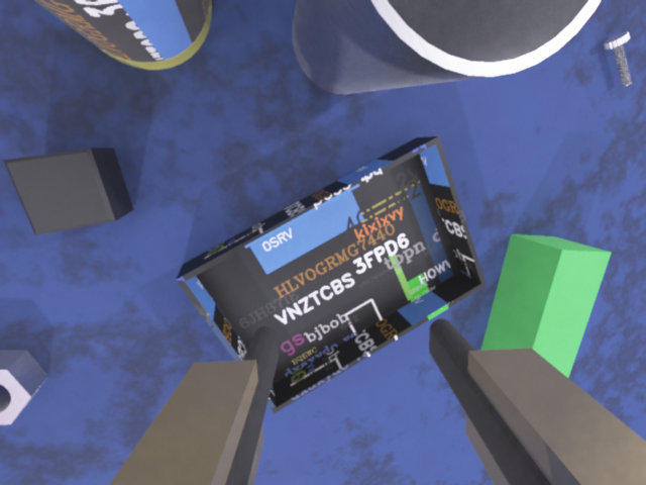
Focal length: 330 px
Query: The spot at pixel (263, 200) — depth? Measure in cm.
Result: 18.7 centimetres
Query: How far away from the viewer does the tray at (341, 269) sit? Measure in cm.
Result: 20.8 centimetres
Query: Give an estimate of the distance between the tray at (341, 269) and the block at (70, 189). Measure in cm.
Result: 14.2 centimetres
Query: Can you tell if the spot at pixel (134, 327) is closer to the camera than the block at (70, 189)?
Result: No
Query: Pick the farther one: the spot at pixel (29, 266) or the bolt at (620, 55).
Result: The bolt at (620, 55)
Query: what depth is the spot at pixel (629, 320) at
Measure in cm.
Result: 29.7 centimetres
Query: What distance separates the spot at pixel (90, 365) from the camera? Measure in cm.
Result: 18.7 centimetres
